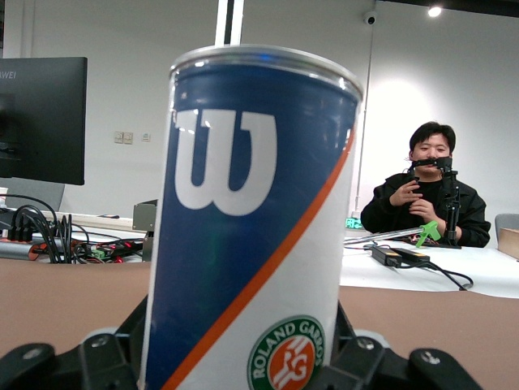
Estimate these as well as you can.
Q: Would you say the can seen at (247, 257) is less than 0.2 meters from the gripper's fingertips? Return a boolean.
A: True
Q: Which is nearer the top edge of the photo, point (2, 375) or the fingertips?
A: The fingertips
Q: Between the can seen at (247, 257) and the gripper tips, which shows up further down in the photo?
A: The gripper tips
